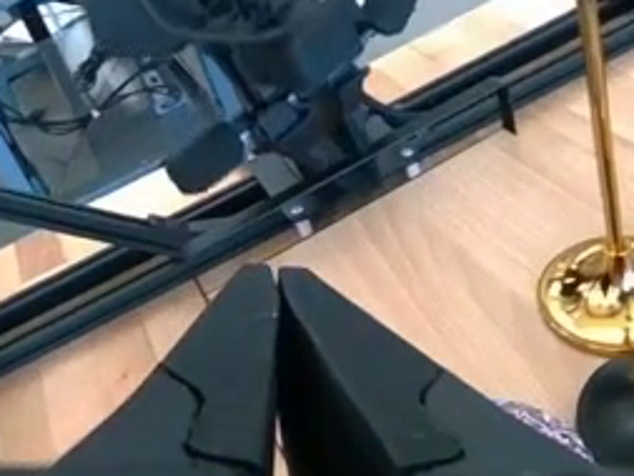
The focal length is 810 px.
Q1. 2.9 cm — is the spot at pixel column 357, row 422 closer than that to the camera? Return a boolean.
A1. False

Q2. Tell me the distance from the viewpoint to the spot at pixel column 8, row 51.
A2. 291 cm.

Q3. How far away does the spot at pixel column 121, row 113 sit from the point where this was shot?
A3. 240 cm.

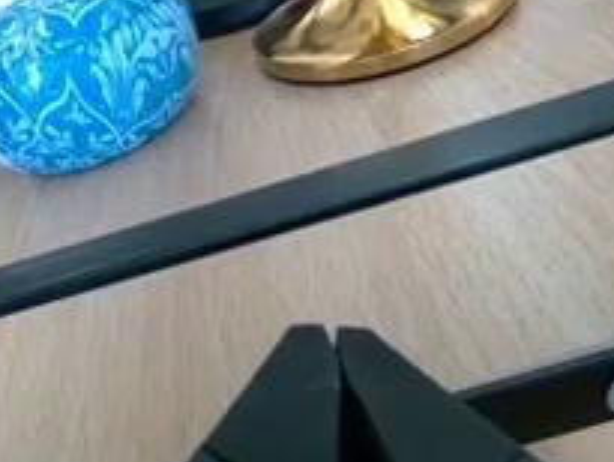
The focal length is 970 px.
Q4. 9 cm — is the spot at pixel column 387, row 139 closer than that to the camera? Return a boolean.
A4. False

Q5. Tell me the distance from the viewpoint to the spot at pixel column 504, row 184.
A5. 17 cm.

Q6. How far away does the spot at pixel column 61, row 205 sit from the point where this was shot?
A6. 22 cm.

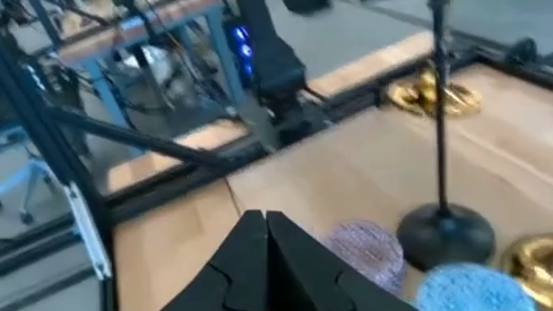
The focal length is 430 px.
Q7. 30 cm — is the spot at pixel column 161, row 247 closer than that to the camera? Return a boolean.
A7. False

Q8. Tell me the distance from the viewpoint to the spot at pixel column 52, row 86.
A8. 181 cm.

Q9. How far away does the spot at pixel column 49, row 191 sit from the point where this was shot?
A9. 247 cm.

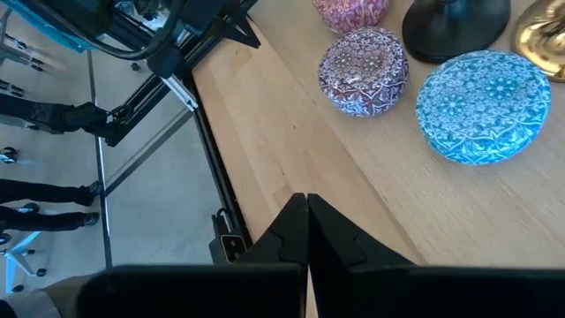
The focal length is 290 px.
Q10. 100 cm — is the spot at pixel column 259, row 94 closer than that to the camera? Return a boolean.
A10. True

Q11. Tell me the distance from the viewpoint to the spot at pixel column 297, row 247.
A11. 7 cm.

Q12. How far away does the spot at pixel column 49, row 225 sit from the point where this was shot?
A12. 204 cm.

